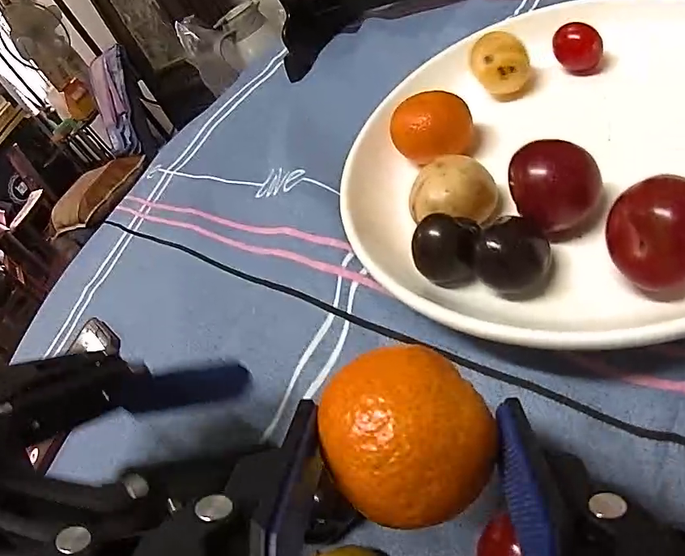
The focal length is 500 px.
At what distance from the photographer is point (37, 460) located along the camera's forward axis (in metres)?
0.317

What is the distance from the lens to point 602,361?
0.519ft

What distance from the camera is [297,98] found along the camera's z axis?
1.481ft

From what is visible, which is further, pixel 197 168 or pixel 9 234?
pixel 9 234

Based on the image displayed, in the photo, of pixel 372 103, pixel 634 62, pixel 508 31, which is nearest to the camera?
pixel 634 62

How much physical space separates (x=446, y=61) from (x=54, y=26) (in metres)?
2.326

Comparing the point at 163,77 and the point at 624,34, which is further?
the point at 163,77

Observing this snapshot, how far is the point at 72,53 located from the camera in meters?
1.975

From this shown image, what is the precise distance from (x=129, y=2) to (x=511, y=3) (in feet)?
5.287

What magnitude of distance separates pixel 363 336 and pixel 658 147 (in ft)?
0.549

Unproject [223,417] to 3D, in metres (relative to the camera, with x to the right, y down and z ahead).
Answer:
(-0.063, 0.071, 0.246)

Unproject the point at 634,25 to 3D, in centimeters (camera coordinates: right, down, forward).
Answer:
(17.3, -15.8, 23.8)

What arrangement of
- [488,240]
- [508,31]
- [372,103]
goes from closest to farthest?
1. [488,240]
2. [508,31]
3. [372,103]

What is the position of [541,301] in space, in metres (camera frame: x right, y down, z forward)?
(0.076, 0.009, 0.181)

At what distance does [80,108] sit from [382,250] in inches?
113.40

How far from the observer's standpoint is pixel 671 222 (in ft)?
0.429

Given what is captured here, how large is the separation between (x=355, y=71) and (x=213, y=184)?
0.160m

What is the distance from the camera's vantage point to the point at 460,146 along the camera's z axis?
248 millimetres

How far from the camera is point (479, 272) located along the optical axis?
0.181 meters

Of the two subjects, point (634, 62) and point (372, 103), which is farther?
point (372, 103)

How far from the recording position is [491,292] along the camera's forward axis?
0.194m

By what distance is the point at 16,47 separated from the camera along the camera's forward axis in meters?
1.798

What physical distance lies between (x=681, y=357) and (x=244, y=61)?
107.1 cm
